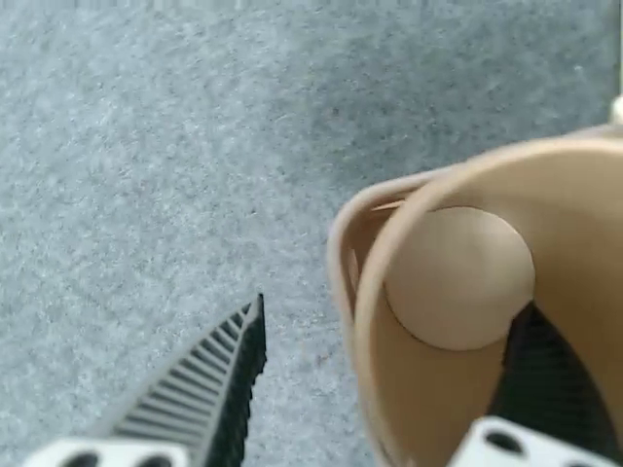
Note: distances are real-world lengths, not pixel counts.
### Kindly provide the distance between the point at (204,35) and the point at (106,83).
Close to 6.9cm.

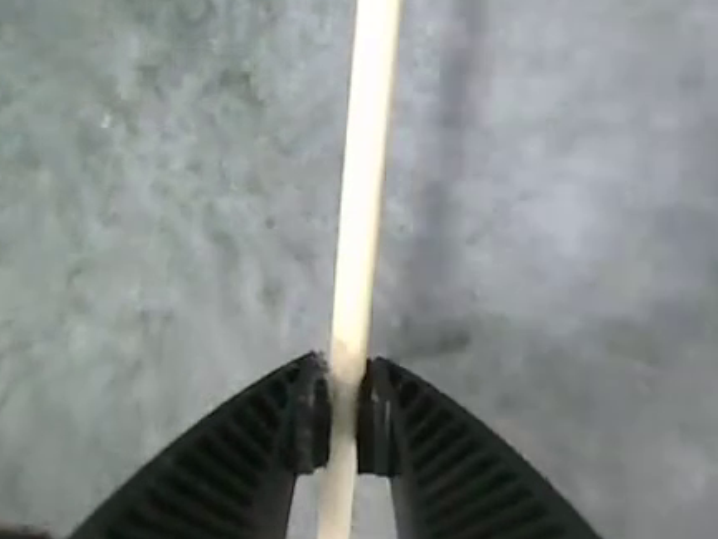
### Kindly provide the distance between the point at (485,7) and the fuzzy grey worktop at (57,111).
Close to 8.0cm.

